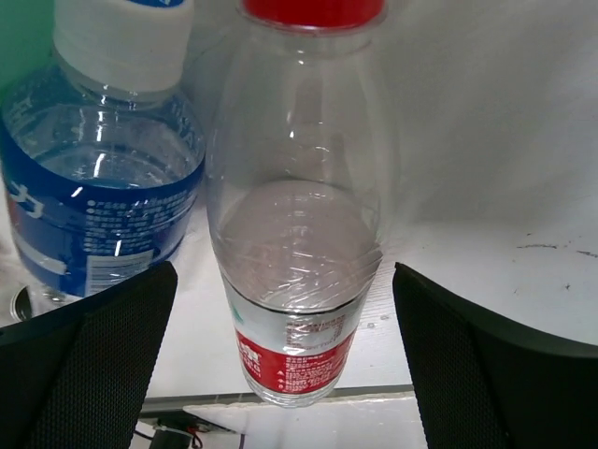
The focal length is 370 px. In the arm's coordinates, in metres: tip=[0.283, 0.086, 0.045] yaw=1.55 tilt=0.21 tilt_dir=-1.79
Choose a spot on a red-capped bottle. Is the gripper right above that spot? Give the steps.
Red-capped bottle: pixel (302, 168)
Spot straight below the gripper: (283, 270)
Gap right in the picture ~ 0.001 m
Gap up in the picture ~ 0.024 m
Picture right, in the arm's axes = (cos(yaw), sin(yaw)) = (cos(1.55), sin(1.55)) = (0.021, 1.000)
Picture up, in the arm's axes = (-sin(yaw), cos(yaw)) = (-1.000, 0.021)
Move = gap right * picture right + gap up * picture up = 0.001 * (0.021, 1.000) + 0.024 * (-1.000, 0.021) = (-0.024, 0.002) m
Target = tip + move = (0.283, 0.086) + (-0.024, 0.002) = (0.259, 0.088) m
Distance to move = sqrt((-0.024)**2 + 0.002**2) = 0.024 m
Lined up (within 0.02 m)? 0.024 >= 0.02, so no
